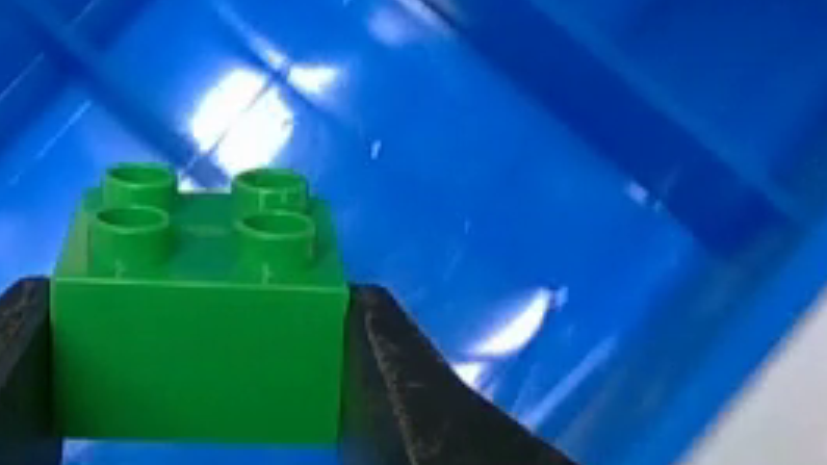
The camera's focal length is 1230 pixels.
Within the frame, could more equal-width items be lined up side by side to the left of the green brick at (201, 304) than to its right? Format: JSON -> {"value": "no"}
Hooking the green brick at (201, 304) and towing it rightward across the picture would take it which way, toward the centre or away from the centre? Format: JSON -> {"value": "toward the centre"}
